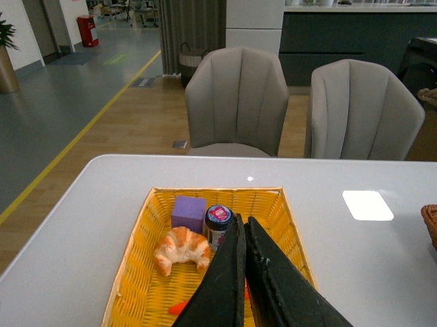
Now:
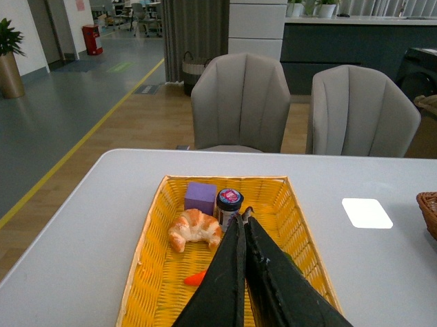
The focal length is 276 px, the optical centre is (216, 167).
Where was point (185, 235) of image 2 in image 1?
[171, 257]
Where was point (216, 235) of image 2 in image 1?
[204, 256]
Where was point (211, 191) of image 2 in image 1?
[201, 206]
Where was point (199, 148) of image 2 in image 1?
[195, 147]
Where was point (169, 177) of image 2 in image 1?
[156, 190]
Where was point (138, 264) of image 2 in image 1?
[117, 295]
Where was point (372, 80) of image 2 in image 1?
[374, 76]
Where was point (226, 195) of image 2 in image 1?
[215, 212]
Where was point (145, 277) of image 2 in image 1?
[126, 309]
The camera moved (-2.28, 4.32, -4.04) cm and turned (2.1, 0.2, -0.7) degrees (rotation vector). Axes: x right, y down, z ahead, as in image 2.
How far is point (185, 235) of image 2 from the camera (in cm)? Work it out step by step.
Match in image 1: (171, 257)
Lens distortion: small
With the camera's turn undone = (171, 257) rotated by (-2.1, -0.2, 0.7) degrees = (168, 268)
Disparity in y = 268 − 235 = 33 px
Pixels from centre = 268 − 167 = 101 px
Depth = (focal length × move down − pixels from centre × move ahead) / disparity = (276 × 4.32 − 101 × (-4.04)) / 33 = (1192.32 − (-408.04)) / 33 = 1600.36 / 33 = 48.5 cm
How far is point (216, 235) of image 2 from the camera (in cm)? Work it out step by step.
Match in image 1: (204, 256)
Lens distortion: small
With the camera's turn undone = (204, 256) rotated by (-2.1, -0.2, 0.7) degrees = (202, 267)
Disparity in y = 267 − 235 = 32 px
Pixels from centre = 267 − 167 = 100 px
Depth = (focal length × move down − pixels from centre × move ahead) / disparity = (276 × 4.32 − 100 × (-4.04)) / 32 = (1192.32 − (-404)) / 32 = 1596.32 / 32 = 49.9 cm
